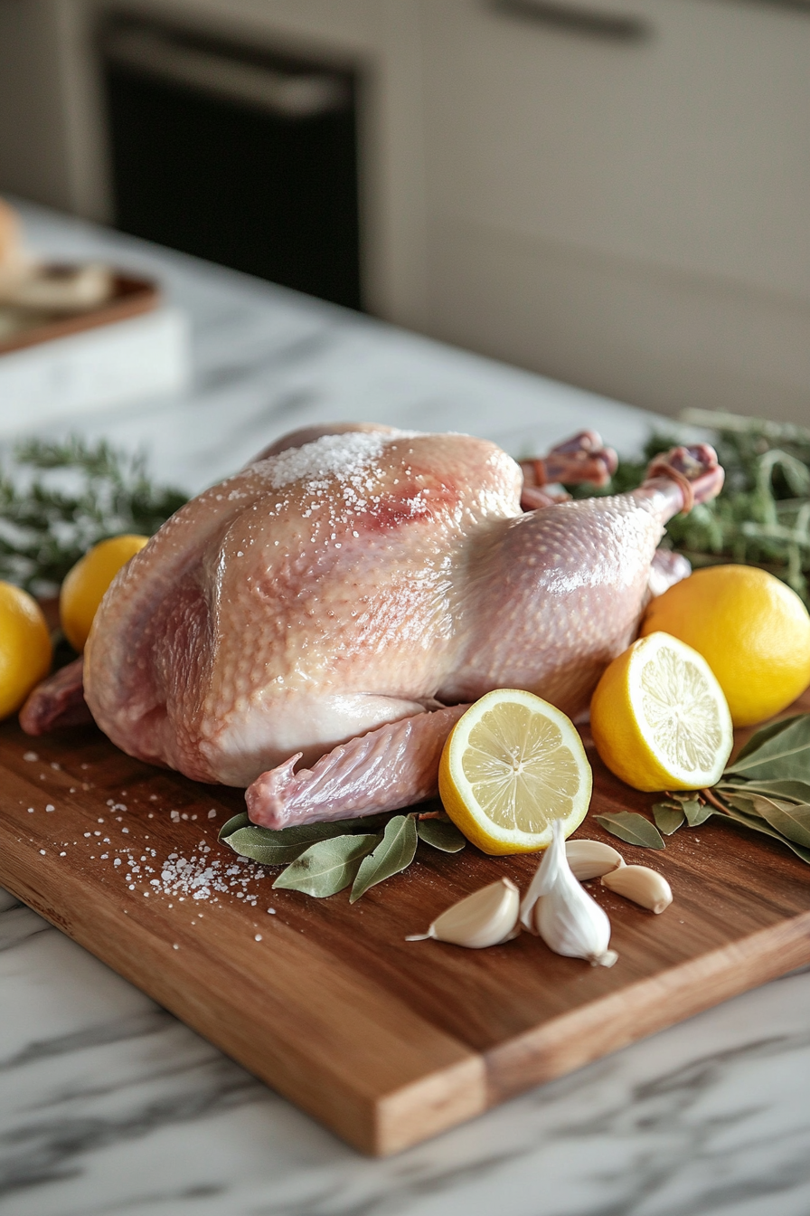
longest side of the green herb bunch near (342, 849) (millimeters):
88
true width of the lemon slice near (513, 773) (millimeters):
58
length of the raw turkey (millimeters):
273
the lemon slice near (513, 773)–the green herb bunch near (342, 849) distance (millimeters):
68
